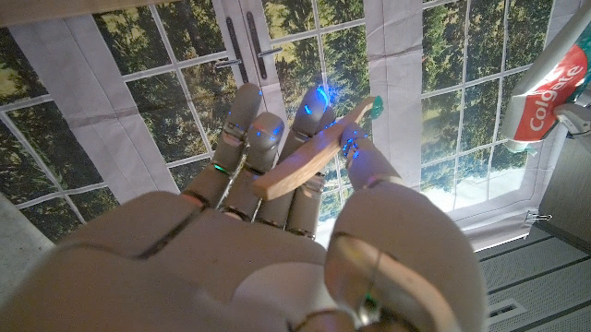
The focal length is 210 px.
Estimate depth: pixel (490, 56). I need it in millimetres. 578 millimetres
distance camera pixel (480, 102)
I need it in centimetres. 61.8 centimetres
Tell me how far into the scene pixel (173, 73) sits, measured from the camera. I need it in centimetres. 46.5 centimetres
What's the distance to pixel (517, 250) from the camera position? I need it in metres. 1.506 metres
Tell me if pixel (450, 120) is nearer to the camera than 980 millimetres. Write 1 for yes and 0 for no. 1
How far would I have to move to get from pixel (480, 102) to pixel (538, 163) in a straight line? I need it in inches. 14.3 inches
